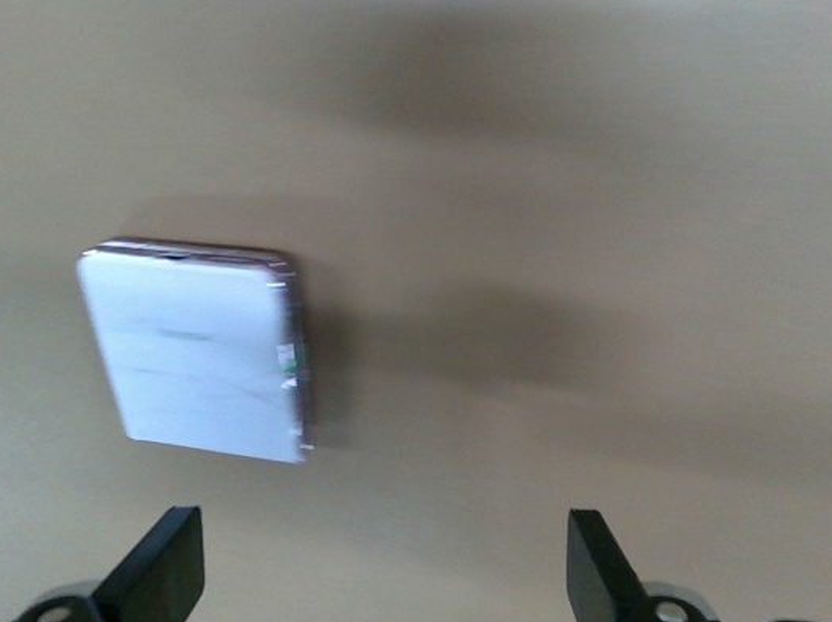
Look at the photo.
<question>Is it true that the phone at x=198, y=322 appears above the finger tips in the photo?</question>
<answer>yes</answer>
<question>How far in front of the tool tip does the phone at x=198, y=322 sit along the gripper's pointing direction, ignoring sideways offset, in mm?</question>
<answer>52mm</answer>
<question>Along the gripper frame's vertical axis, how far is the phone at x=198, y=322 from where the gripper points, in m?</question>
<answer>0.046m up</answer>
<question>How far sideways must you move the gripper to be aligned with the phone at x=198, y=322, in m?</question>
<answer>0.067m left</answer>
